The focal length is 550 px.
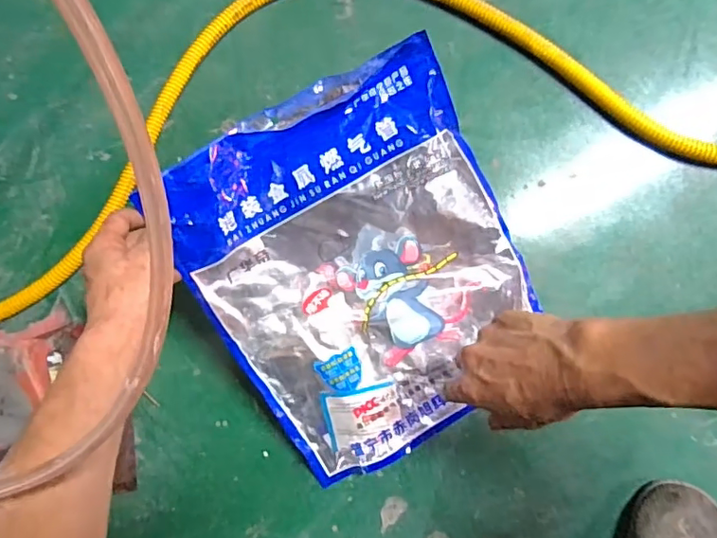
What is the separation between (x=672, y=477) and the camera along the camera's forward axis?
1.810 feet

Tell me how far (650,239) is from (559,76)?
0.192 meters

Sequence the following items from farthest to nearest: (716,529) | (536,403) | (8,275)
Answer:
(8,275), (716,529), (536,403)

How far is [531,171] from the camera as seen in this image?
1.953ft

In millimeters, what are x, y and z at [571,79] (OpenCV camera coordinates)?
(219, -197, 591)

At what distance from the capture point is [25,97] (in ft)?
2.057

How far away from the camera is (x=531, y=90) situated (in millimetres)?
604

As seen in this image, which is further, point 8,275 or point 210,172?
point 8,275

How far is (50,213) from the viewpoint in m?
0.615

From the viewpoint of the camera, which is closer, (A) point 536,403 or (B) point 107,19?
(A) point 536,403

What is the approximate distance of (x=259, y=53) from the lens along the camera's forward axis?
2.010 feet

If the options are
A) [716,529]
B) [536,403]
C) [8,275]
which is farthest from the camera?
[8,275]

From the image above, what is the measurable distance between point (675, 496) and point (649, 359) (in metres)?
0.287

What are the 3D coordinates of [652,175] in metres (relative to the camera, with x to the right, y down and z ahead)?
(0.297, -0.095, 0.587)

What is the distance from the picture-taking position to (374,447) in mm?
542

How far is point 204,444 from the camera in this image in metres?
0.576

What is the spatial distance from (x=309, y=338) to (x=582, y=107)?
373 millimetres

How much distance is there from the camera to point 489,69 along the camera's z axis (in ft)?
1.991

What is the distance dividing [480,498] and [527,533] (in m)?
0.053

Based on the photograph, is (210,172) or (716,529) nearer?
(210,172)

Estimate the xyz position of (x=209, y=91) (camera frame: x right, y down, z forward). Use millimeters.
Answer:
(-171, -204, 624)

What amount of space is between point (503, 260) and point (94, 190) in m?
0.451

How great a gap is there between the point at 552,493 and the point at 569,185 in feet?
1.022
